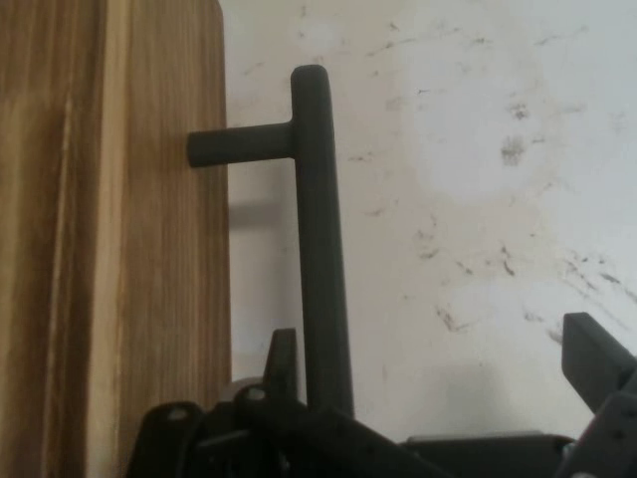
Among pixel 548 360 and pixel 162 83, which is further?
pixel 548 360

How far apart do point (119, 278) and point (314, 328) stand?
0.08 metres

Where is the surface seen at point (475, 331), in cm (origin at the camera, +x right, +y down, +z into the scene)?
(6.7, 4.0, 26.1)

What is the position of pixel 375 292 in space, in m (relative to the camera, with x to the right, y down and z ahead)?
(0.026, 0.025, 0.273)

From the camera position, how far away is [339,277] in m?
0.22

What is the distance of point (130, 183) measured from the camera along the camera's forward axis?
169mm

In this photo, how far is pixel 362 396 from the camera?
260 millimetres

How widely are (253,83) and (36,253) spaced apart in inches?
7.49

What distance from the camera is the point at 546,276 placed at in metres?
0.26

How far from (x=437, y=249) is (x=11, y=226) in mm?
180

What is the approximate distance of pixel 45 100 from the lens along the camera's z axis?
6.23 inches

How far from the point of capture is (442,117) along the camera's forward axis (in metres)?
0.29

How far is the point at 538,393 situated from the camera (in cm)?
25.0

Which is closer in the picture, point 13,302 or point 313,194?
point 13,302

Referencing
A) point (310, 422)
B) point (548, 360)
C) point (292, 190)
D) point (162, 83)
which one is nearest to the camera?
point (310, 422)

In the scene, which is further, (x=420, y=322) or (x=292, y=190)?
(x=292, y=190)

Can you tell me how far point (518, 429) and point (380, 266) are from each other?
0.290 feet

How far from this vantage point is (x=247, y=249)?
0.945 feet

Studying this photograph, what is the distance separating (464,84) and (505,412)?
0.506 ft

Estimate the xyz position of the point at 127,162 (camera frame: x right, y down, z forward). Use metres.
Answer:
(-0.053, -0.021, 0.168)

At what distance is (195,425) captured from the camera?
0.12 metres

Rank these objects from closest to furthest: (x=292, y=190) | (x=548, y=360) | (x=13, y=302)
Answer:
(x=13, y=302)
(x=548, y=360)
(x=292, y=190)
